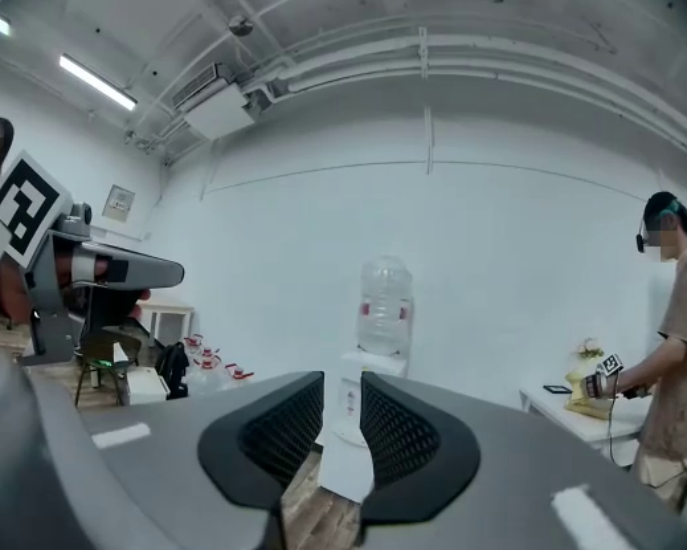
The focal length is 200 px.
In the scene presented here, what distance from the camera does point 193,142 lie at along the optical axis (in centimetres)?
233.3

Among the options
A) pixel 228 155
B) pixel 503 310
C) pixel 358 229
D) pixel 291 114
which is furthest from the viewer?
pixel 228 155

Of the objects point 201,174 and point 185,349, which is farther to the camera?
point 201,174

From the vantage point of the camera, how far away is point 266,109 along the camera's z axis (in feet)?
5.74

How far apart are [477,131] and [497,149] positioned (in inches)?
7.83

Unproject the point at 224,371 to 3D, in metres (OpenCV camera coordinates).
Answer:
(-0.809, 0.660, 1.157)

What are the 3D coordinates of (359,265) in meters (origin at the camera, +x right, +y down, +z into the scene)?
(0.100, -0.059, 1.248)

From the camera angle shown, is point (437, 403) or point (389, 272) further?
point (389, 272)

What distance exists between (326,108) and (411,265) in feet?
5.79

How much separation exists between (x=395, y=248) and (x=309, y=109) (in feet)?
5.85

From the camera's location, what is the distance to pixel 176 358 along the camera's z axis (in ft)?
3.82

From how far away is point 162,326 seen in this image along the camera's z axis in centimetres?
198.4

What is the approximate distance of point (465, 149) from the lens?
3.686ft

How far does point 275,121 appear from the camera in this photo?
1875 millimetres

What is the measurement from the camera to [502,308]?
3.029ft

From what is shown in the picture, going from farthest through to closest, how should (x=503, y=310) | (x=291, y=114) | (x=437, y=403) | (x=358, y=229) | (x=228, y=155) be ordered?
(x=228, y=155)
(x=291, y=114)
(x=358, y=229)
(x=503, y=310)
(x=437, y=403)

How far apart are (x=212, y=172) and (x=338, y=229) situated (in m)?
2.09

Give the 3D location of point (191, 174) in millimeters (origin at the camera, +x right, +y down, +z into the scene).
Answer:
(-2306, -1543, 2400)

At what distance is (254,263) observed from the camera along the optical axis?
1.56 metres

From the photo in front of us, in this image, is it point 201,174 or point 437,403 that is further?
point 201,174

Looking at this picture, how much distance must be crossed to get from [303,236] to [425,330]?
3.376 feet

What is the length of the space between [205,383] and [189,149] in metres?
3.43

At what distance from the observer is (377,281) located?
0.93 m
